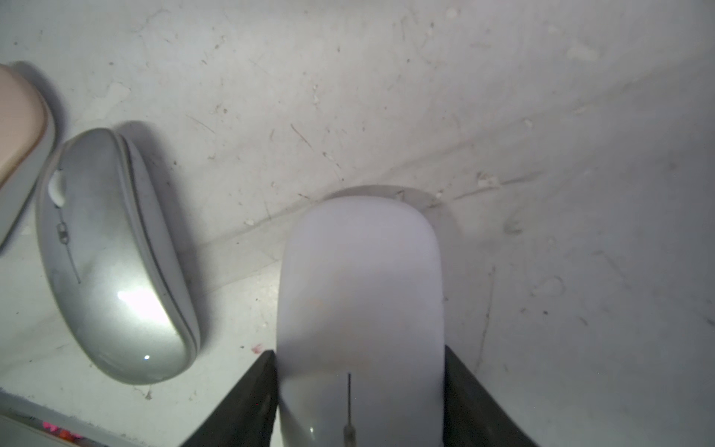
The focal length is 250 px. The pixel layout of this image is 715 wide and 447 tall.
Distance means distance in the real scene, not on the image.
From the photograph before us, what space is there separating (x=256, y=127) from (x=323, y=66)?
3.6 cm

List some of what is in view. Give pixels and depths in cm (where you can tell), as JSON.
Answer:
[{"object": "silver mouse", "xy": [112, 255], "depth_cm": 9.9}, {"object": "white mouse", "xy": [359, 278]}]

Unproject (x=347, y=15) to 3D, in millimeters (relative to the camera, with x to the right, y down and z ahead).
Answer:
(-2, -73, 95)

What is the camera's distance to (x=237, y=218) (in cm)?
11.1

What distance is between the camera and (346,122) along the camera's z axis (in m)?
0.098

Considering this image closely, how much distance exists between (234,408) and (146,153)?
0.114 metres

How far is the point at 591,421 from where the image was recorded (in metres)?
0.089

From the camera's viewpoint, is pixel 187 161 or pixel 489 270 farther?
pixel 187 161

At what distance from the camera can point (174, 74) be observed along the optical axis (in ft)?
0.369

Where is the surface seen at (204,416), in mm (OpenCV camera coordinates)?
(-75, 92, 126)

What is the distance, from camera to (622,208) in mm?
82

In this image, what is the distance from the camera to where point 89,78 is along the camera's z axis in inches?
4.86

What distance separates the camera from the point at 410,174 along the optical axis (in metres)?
0.095

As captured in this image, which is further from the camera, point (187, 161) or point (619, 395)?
point (187, 161)

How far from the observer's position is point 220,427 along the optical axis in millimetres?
62

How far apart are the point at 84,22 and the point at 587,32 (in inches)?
8.42

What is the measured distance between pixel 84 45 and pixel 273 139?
11.2 centimetres
